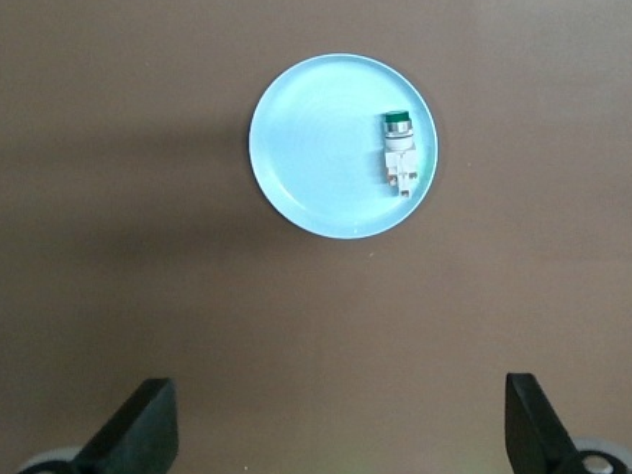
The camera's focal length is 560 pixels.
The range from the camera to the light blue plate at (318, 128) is 554 mm.
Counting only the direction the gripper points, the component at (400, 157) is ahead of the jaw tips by 364 mm.
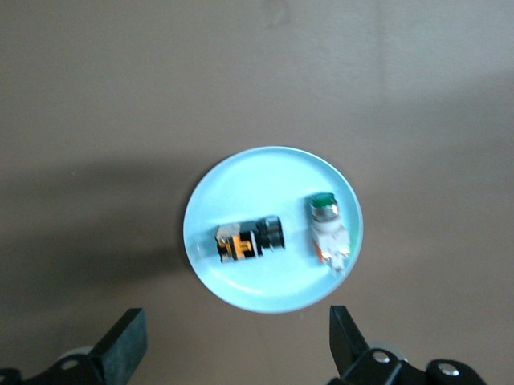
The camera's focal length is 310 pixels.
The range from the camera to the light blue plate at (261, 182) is 320 mm.
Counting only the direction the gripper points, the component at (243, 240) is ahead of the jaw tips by 140 mm.
